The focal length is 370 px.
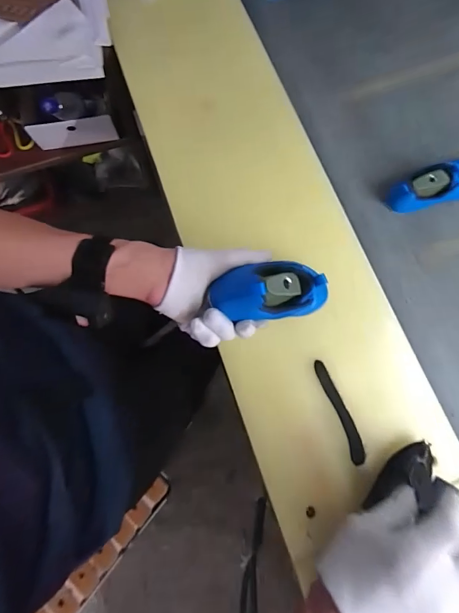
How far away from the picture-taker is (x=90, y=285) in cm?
38.4

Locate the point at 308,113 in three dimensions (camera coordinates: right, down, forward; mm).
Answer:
(160, -391, 673)

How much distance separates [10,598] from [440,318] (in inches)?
24.93

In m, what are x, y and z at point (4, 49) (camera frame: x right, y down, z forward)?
(-0.394, -0.449, 0.553)

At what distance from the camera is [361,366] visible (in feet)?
1.776

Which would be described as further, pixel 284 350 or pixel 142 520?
pixel 142 520

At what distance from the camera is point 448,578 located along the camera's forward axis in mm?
342

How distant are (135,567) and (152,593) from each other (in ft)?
0.263

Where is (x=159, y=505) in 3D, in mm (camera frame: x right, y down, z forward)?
(-111, 295, 654)

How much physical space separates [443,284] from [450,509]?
38.7 centimetres

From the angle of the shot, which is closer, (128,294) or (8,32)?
(128,294)

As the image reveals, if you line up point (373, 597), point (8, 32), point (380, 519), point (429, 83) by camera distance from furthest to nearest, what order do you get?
point (429, 83) → point (8, 32) → point (380, 519) → point (373, 597)

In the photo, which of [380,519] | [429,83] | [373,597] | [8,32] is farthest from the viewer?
[429,83]

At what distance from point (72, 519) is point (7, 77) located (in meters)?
0.680

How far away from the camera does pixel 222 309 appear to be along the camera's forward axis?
16.36 inches

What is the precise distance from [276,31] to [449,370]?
0.704 m

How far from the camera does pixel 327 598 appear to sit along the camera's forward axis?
0.346 m

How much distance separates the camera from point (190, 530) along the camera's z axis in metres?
1.229

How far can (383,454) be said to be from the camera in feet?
1.759

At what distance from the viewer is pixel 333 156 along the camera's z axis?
26.37 inches

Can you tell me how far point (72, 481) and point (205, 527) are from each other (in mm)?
882

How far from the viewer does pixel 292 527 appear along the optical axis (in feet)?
1.755

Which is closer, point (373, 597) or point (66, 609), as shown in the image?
point (373, 597)
